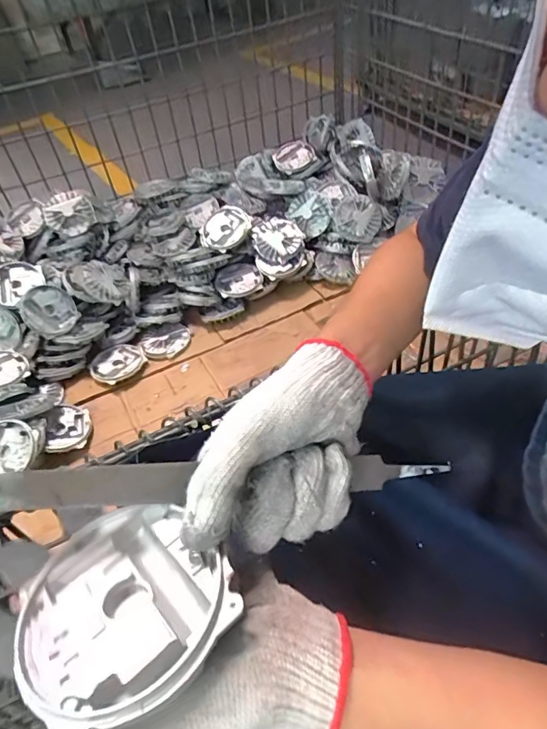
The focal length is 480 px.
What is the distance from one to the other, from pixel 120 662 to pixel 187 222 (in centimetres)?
111.1

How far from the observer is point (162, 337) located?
3.406ft

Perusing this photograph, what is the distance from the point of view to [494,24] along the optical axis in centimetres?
155.7

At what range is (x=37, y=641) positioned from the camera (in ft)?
0.800

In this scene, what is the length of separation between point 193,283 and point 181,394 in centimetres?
26.2

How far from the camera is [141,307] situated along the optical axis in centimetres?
109.5

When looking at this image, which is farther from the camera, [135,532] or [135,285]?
[135,285]

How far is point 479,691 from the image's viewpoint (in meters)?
0.271

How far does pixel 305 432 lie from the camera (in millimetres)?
293

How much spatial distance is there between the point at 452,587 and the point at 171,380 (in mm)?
725

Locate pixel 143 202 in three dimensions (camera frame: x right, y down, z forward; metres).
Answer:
(-0.334, -0.417, 1.233)

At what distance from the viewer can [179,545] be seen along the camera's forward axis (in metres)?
0.271

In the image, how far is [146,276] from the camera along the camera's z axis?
1.105 metres

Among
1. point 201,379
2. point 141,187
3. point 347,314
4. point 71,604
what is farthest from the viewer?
point 141,187

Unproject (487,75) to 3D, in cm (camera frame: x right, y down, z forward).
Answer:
(64.9, -87.8, 144.2)

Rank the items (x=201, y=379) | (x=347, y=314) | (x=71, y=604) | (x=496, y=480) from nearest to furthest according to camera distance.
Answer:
(x=71, y=604) < (x=347, y=314) < (x=496, y=480) < (x=201, y=379)

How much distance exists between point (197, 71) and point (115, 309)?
0.602 meters

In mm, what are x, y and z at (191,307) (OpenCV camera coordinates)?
(-180, -127, 1059)

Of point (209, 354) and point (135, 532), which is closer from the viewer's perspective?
point (135, 532)

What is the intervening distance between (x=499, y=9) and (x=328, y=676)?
1820mm

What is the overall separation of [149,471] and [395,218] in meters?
0.997

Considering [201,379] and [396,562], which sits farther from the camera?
[201,379]

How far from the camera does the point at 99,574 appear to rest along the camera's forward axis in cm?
27.4
